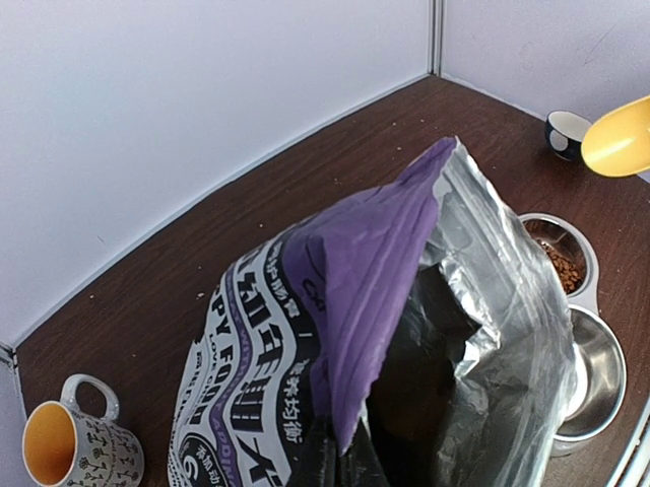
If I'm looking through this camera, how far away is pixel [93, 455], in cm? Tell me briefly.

About 22.5 cm.

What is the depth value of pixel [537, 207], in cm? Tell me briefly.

Around 46.9 cm.

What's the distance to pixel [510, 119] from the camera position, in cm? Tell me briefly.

I'd say 62.8 cm.

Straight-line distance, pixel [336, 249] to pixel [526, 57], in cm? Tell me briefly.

Roughly 80.2 cm.

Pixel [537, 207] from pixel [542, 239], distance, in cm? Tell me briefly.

It's about 9.7 cm.

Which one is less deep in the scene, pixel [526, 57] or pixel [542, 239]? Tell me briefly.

Pixel [542, 239] is nearer the lens.

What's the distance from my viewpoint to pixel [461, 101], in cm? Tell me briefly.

Somewhere near 68.0 cm.

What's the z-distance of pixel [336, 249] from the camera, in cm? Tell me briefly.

It's roughly 10.2 cm from the lens.

